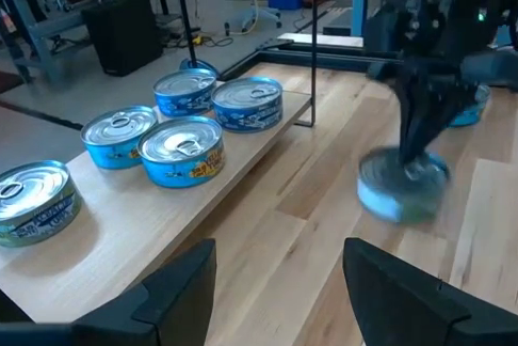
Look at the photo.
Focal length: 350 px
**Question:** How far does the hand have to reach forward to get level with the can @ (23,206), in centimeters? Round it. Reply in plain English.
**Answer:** To be level with the can @ (23,206), the gripper must still advance 17 cm.

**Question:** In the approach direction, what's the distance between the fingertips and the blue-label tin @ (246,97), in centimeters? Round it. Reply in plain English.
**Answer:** Moving straight along its axis, the tool tip reaches the level of the blue-label tin @ (246,97) after 32 cm.

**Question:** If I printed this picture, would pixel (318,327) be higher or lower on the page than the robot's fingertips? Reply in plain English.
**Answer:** Pixel (318,327) is lower in the picture.

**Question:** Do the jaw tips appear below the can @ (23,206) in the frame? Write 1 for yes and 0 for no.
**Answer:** 1.

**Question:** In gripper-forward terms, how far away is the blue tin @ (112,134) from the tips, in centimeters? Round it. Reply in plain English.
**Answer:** The remaining forward travel before the fingers are even with the blue tin @ (112,134) is 28 cm.

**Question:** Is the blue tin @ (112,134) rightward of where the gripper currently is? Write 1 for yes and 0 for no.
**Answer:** 0

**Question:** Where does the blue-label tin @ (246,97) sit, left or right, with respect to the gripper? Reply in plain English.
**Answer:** In the photo, the blue-label tin @ (246,97) is found to the left of the gripper.

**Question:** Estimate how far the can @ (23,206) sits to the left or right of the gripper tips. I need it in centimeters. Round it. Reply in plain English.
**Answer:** To line the gripper up with the can @ (23,206), it needs to move 20 cm to the left.

